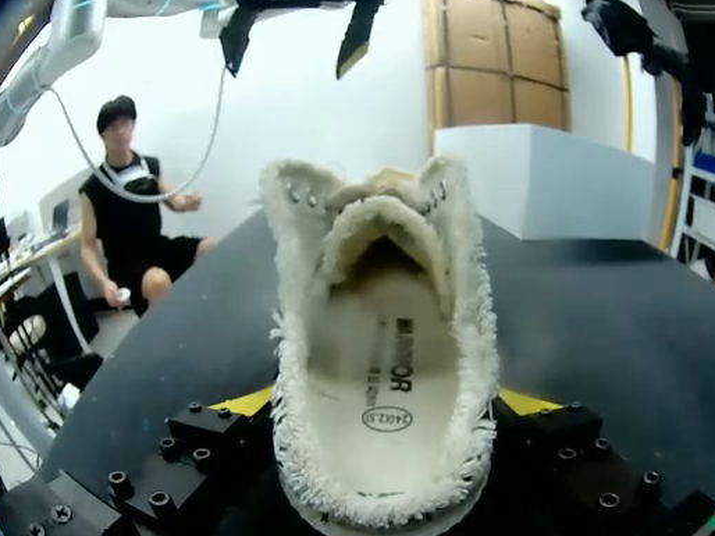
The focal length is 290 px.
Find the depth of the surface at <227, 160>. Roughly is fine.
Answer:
56in.
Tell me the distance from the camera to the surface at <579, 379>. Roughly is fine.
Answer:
Roughly 4in from the viewpoint.
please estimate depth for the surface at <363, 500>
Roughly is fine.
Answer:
Somewhere near 2in.
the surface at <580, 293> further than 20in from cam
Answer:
No
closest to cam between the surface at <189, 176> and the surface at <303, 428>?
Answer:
The surface at <303, 428> is closest.
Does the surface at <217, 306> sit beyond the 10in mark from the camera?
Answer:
No
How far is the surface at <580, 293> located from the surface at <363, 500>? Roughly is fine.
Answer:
I get 9in.
